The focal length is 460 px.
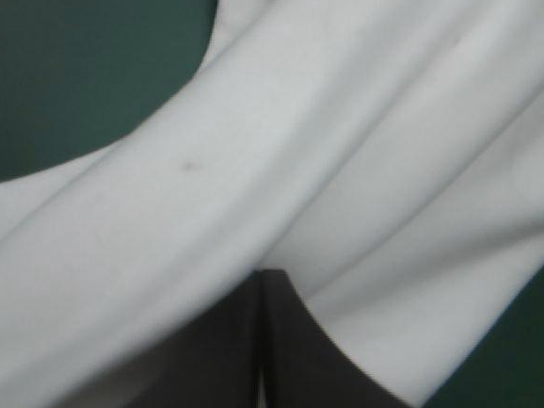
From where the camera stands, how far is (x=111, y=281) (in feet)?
0.334

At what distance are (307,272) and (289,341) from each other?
4.1 centimetres

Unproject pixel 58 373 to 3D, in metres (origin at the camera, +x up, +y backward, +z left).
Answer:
(-0.036, -0.101, 0.045)

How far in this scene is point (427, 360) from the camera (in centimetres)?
13.8

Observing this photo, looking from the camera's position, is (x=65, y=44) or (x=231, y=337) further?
(x=65, y=44)

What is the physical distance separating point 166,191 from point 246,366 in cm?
4.6

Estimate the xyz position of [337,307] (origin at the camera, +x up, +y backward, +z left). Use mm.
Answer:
(-29, -133, -18)

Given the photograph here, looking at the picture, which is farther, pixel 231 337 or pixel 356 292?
pixel 356 292

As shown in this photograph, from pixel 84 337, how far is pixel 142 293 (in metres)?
0.015

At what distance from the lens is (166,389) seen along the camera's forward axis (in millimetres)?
69

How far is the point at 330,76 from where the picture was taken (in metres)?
0.114

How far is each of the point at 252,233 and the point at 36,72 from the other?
0.074 meters

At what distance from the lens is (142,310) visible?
10.4 cm

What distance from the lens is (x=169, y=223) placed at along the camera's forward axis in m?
0.105

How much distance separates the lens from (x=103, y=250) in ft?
0.337

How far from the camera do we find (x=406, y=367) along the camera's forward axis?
0.445 feet

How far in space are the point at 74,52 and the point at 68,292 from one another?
0.218 feet

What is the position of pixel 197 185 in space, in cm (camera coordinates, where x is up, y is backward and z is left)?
(0.4, -10.7, 1.7)

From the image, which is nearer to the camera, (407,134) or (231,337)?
(231,337)

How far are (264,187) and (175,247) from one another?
25 millimetres

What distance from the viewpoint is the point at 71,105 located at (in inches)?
4.91
